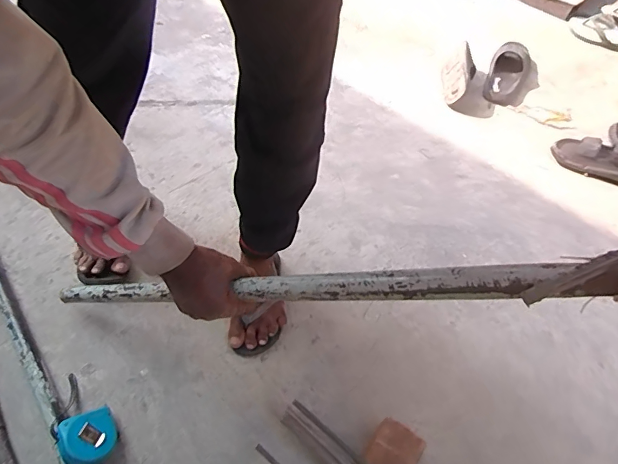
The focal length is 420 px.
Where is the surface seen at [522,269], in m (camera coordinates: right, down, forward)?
(0.170, 0.030, 0.348)

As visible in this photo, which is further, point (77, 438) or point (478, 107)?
point (478, 107)

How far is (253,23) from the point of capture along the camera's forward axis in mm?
517

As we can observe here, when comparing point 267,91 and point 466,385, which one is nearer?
point 267,91

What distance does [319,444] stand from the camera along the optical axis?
61.1 cm

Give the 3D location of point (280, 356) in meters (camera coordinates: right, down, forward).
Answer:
(-0.054, 0.226, 0.753)

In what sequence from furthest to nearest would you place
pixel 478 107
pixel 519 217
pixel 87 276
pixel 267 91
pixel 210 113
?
pixel 478 107 > pixel 210 113 > pixel 519 217 > pixel 87 276 > pixel 267 91

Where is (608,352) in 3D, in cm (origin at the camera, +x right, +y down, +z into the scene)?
(56.7, 22.9, 83.5)

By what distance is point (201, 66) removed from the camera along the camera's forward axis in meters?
1.356

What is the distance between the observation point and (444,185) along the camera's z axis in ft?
3.574

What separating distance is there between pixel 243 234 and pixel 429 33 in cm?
122.0

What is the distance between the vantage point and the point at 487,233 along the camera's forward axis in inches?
38.27

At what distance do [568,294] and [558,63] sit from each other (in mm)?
1449

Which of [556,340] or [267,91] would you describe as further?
[556,340]

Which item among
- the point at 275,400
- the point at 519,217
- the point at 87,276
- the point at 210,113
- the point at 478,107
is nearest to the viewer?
the point at 275,400

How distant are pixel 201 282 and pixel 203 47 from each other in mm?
1178

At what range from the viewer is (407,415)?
718mm

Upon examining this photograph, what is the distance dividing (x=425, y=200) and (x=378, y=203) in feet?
0.386

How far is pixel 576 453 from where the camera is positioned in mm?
704

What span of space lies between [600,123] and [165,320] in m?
1.373

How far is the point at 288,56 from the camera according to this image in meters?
0.534

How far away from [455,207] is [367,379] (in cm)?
49.1

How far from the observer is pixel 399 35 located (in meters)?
1.570
